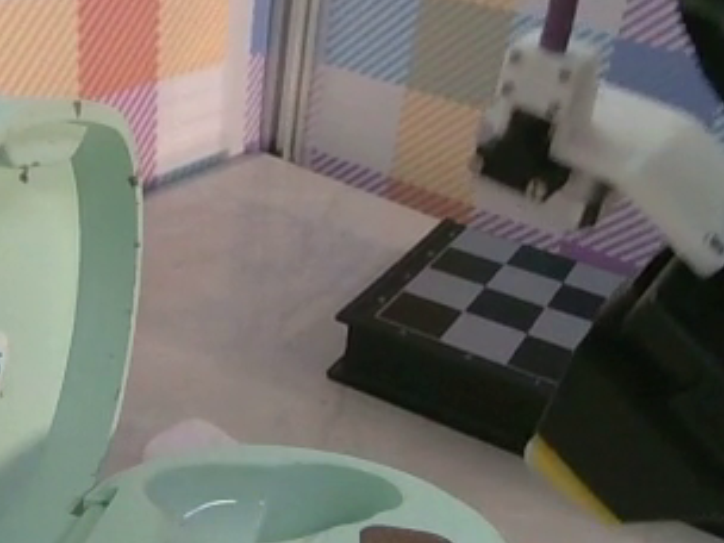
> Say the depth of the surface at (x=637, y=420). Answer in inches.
~10.2 inches
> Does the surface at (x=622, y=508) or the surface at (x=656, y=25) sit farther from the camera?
the surface at (x=656, y=25)
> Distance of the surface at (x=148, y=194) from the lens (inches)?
~31.8 inches
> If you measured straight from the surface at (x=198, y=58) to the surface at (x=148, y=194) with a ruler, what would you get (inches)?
~5.0 inches
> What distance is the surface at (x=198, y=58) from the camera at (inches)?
~31.8 inches
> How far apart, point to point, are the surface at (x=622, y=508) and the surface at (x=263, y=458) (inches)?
~8.1 inches
